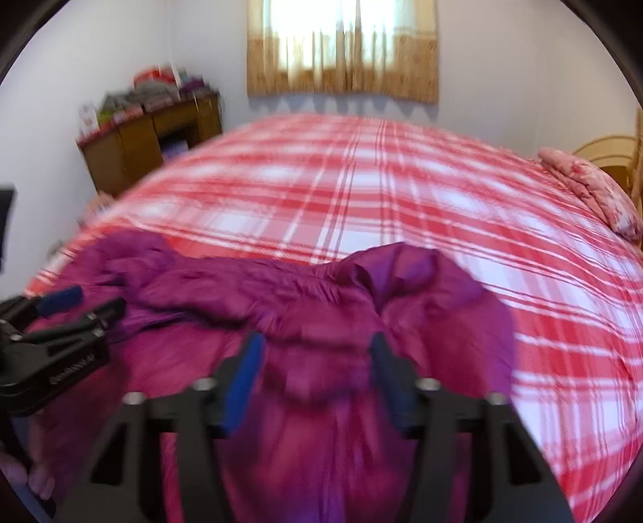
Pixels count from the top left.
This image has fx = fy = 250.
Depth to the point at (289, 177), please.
About 0.41 m
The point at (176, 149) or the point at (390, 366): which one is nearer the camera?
The point at (390, 366)
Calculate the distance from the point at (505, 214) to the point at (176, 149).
About 2.16 m
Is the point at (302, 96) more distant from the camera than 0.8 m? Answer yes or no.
Yes
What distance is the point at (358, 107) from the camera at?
About 1.68 m
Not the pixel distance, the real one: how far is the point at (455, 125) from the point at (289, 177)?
About 1.97 m
